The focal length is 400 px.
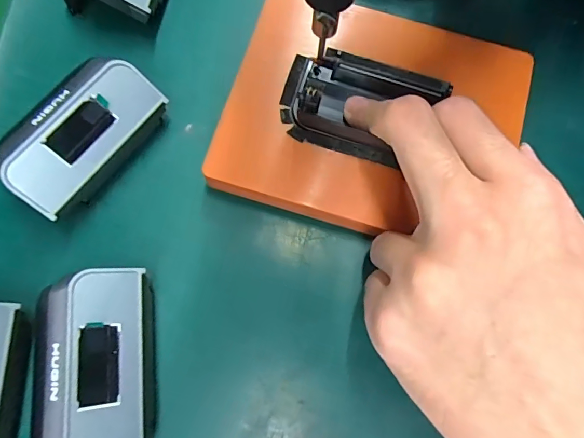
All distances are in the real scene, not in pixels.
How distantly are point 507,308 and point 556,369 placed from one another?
22 millimetres

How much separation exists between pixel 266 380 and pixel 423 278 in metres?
0.09

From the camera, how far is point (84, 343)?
15.5 centimetres

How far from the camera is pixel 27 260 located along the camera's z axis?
181 millimetres

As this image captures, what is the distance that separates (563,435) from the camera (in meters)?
0.12

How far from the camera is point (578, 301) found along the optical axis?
121mm

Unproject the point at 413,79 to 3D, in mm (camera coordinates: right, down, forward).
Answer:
(59, -68, 200)

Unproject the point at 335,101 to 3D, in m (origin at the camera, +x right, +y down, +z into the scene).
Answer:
(0.021, -0.056, 0.196)

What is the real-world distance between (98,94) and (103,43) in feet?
0.19

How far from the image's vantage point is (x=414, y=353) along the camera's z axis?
0.13 metres

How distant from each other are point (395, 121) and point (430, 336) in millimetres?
75

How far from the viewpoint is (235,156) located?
0.611 feet

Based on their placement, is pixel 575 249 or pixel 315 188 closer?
pixel 575 249

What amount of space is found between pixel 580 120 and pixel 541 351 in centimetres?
15.9

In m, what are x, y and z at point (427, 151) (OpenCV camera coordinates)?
(0.046, -0.023, 0.139)

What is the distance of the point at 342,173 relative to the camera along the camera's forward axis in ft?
0.61

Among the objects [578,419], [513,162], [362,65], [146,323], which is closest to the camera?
[578,419]

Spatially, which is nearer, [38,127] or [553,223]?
[553,223]

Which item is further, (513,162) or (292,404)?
(292,404)

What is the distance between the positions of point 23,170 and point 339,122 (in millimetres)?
139

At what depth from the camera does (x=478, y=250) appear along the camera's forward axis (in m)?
0.12

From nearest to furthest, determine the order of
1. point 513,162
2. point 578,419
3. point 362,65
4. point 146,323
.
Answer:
point 578,419 < point 513,162 < point 146,323 < point 362,65

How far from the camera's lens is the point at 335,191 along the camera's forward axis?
18.3cm
